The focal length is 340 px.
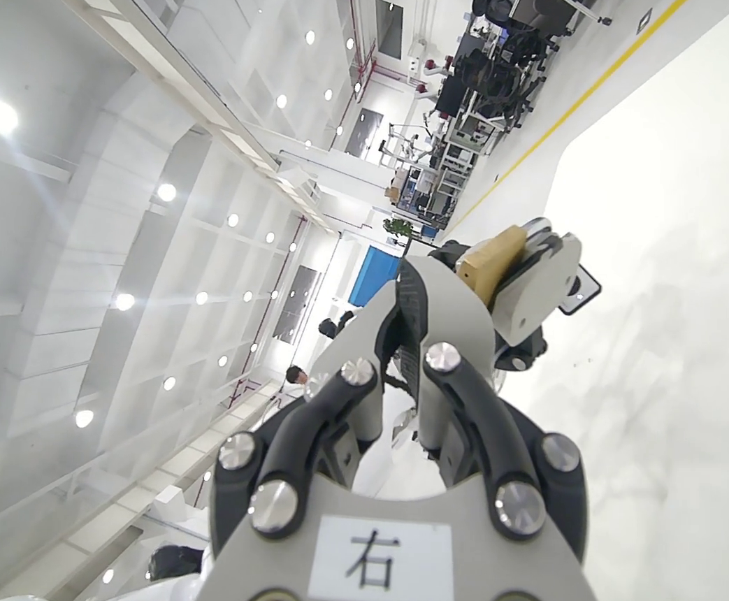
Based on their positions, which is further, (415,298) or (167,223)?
(167,223)

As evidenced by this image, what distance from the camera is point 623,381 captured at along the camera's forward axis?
26.6 cm

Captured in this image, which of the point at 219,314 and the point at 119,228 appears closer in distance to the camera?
the point at 119,228

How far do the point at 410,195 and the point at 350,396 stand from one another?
223.33 inches

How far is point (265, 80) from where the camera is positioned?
12.991 ft

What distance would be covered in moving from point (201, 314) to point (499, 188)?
4.233 metres

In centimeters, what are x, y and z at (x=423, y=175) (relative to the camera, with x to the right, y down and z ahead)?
(99.0, -204.2, 532.0)

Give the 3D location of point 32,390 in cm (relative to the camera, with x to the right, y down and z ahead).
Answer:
(-281.3, 76.6, 284.6)

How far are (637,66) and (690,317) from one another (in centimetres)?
224.5

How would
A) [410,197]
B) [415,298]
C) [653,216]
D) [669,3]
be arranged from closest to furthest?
[415,298], [653,216], [669,3], [410,197]

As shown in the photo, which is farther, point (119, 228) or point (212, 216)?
point (212, 216)

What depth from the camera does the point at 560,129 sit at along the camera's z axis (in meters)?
2.454

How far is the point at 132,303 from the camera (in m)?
3.569

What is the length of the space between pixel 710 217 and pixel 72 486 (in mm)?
5079

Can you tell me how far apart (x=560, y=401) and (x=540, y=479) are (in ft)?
1.123

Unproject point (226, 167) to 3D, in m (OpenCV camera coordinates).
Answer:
(-1.705, -1.655, 4.143)

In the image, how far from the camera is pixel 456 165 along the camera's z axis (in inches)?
204.03

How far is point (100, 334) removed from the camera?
338.0cm

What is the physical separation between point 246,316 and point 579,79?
5.504 metres

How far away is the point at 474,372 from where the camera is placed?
0.276 ft

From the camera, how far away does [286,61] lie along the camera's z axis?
162.22 inches

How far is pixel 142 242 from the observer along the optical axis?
3.470 metres

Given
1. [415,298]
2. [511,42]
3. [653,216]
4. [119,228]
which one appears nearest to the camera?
[415,298]
